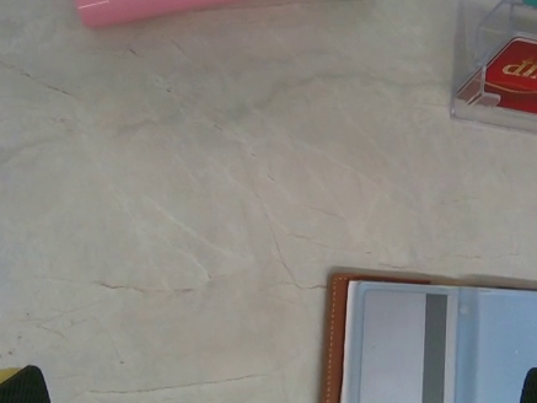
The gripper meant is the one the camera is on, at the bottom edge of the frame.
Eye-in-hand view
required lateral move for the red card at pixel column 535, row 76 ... right
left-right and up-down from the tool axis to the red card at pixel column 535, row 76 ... right: 5.4 in, then up: 1.0 in
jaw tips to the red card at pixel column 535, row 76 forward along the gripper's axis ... 7.7 in
